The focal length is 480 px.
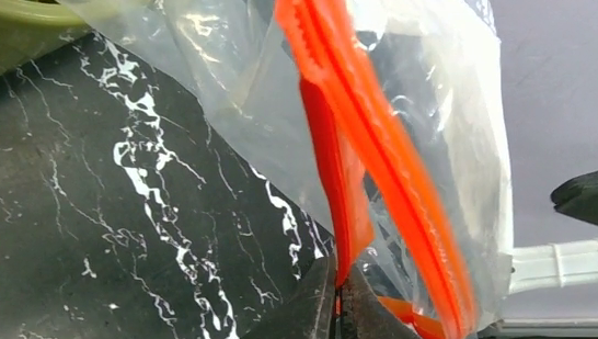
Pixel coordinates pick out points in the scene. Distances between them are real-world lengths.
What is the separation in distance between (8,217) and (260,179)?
0.788ft

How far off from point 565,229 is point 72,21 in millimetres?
793

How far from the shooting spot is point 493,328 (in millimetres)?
854

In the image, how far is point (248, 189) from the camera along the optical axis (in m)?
0.50

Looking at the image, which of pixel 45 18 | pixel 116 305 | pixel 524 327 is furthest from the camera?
pixel 524 327

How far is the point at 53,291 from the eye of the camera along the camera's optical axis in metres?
0.35

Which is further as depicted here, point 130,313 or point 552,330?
point 552,330

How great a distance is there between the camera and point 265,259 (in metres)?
0.50

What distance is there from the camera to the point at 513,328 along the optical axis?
83.6cm

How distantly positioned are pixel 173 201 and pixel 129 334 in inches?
4.63

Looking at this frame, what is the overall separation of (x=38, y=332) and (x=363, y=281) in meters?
0.31

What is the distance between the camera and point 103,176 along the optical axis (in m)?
0.39

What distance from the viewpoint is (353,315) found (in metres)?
0.09

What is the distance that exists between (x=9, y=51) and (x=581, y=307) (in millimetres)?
886

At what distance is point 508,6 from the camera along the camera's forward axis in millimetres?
716

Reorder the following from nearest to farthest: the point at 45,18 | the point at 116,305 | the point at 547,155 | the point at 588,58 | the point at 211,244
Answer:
the point at 45,18 → the point at 116,305 → the point at 211,244 → the point at 588,58 → the point at 547,155

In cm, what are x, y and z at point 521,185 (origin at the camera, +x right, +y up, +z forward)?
(38.4, -2.8, 78.1)

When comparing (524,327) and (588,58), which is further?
(524,327)

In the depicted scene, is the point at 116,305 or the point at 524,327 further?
the point at 524,327

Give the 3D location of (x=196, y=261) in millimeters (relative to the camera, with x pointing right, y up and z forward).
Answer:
(-92, -84, 438)

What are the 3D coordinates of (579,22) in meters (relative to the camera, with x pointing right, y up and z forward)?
(0.412, 0.216, 0.667)

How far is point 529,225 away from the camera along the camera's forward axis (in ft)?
2.60

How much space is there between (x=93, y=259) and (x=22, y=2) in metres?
0.22
